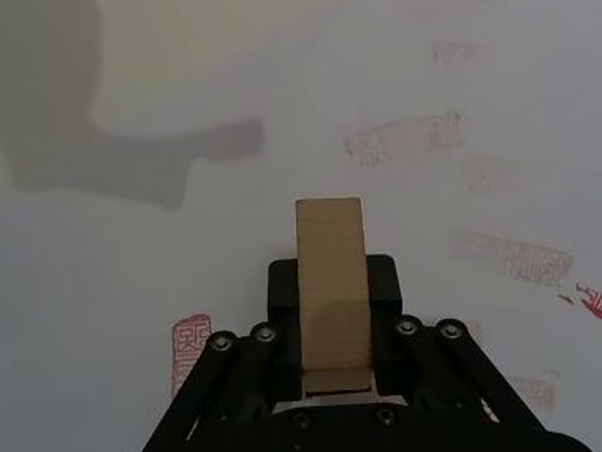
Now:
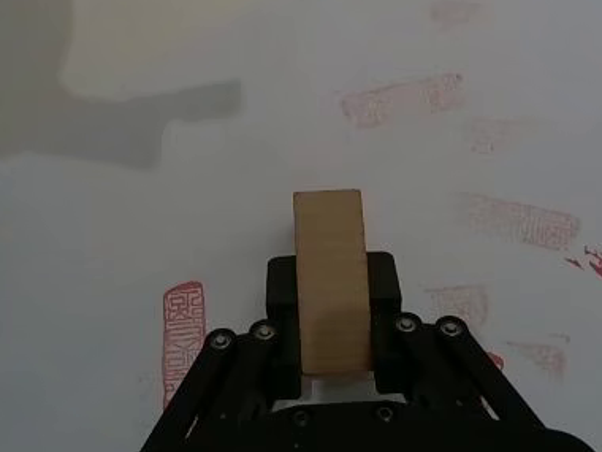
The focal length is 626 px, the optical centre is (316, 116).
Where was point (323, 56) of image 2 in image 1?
[330, 95]
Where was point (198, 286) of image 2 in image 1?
[206, 318]
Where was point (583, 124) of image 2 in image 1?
[577, 164]
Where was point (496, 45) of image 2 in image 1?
[495, 86]
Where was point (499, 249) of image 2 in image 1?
[495, 284]
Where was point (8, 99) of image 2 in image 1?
[33, 133]
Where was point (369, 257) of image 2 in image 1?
on the gripper
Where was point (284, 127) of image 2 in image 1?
[292, 164]
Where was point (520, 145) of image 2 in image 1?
[516, 183]
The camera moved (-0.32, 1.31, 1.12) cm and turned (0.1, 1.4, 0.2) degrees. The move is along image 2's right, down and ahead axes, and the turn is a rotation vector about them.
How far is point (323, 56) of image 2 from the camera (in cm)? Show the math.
In image 1: (330, 95)
Lens distortion: small
With the camera's turn undone = (330, 95) rotated by (-0.1, -1.4, -0.2) degrees = (315, 96)
Shift in y = 96 − 56 = 40 px
Pixels from centre = 96 − 116 = -20 px
Depth = (focal length × move down − pixels from centre × move ahead) ÷ shift = (626 × 1.31 − (-20) × 1.12) ÷ 40 = (820.06 − (-22.4)) ÷ 40 = 842.46 ÷ 40 = 21.1 cm
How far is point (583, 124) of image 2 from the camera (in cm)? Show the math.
In image 1: (577, 164)
Lens distortion: small
With the camera's turn undone = (577, 164) rotated by (-0.1, -1.4, -0.2) degrees = (559, 164)
Shift in y = 164 − 124 = 40 px
Pixels from centre = 164 − 116 = 48 px
Depth = (focal length × move down − pixels from centre × move ahead) ÷ shift = (626 × 1.31 − 48 × 1.12) ÷ 40 = (820.06 − 53.76) ÷ 40 = 766.3 ÷ 40 = 19.2 cm
